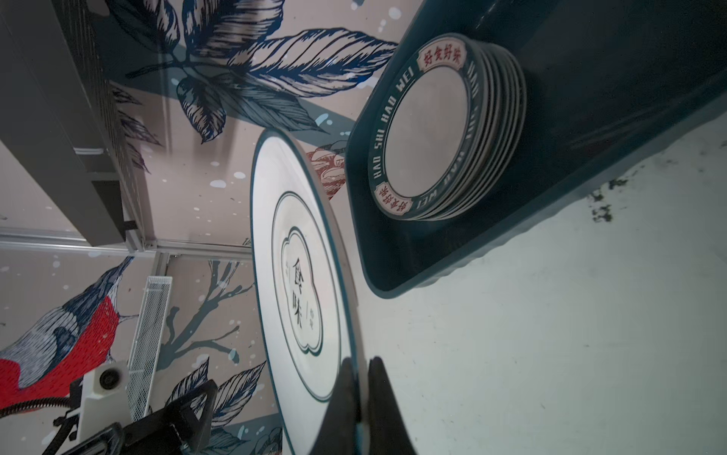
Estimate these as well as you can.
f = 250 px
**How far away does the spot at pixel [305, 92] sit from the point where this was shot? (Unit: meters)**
about 0.385 meters

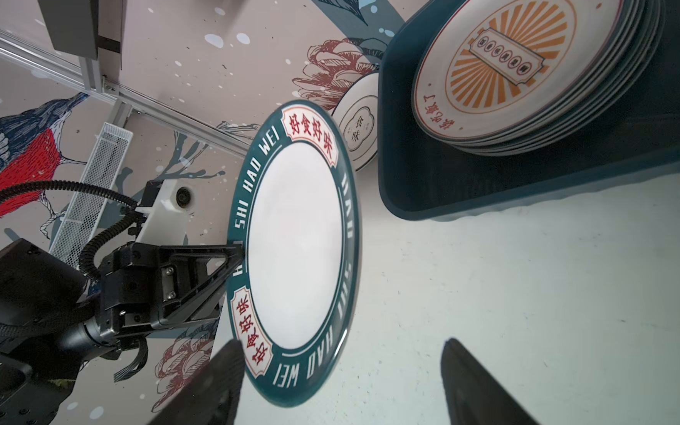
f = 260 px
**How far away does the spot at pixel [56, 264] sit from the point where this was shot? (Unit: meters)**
about 0.239 meters

